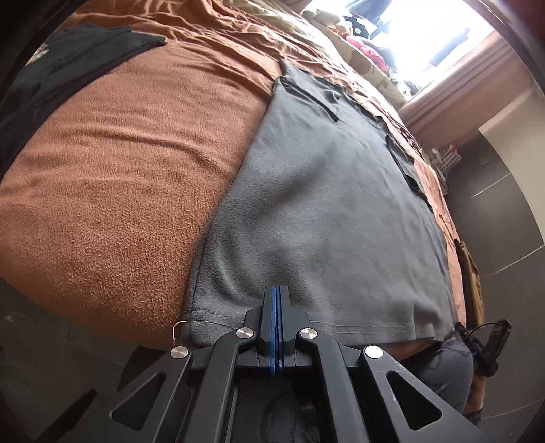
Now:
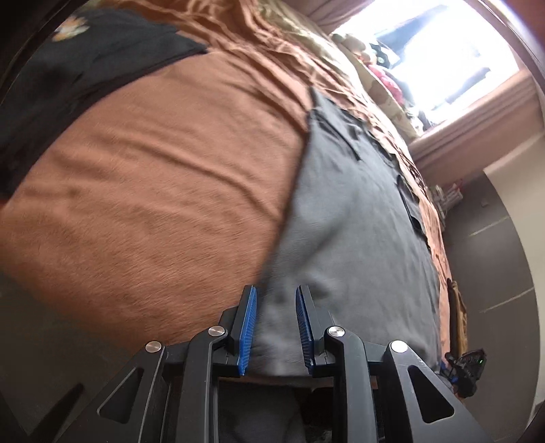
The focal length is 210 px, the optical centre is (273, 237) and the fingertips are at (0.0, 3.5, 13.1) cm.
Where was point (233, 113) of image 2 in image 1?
[189, 89]
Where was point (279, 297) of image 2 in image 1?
[229, 251]
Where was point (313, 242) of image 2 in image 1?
[272, 193]
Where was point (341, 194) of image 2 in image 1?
[311, 147]
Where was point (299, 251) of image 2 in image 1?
[255, 203]
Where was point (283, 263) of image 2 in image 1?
[231, 216]
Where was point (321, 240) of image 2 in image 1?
[284, 191]
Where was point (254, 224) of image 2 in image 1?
[201, 181]
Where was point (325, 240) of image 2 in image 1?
[289, 191]
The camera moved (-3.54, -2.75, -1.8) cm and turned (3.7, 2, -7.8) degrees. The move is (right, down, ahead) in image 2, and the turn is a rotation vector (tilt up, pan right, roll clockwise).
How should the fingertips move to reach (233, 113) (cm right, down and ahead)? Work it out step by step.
Same point in image 1: (189, 89)
Lens distortion: too large to triangulate
Depth by eye: about 20.3 cm
Right of the camera: about -4.4 cm
Down from the camera: about -13.8 cm
Offset = (right, down, depth) - fingertips = (-4.4, -13.8, 20.3) - (0.0, 3.5, 13.1) = (-4.4, -17.3, 7.2) cm
If I closed now, would that point be between the fingertips? no
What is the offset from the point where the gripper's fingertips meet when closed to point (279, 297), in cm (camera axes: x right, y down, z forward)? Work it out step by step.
Same point in image 1: (229, 251)
Lens distortion: small
Corrected for the turn = (229, 251) rotated by (-3.7, -2, 7.8) degrees = (219, 258)
Disparity in x = 219 - 279 = -60 px
Pixels from centre = 219 - 273 = -54 px
Depth = (focal length * move right - pixels from centre * move ahead) / disparity = (210 * (-3.54) - (-54) * (-1.8)) / (-60) = (-743.4 - 97.2) / (-60) = -840.6 / (-60) = 14.0 cm
Right of the camera = (x - centre x) * depth / focal length = (279 - 273) * 14.0 / 210 = 0.4 cm
Down from the camera = (y - centre y) * depth / focal length = (297 - 237) * 14.0 / 210 = 4.0 cm
Offset = (right, down, depth) - fingertips = (0.4, 4.0, 14.0) - (0.0, 3.5, 13.1) = (0.4, 0.5, 0.9) cm
If I closed now, would that point be between the fingertips? maybe
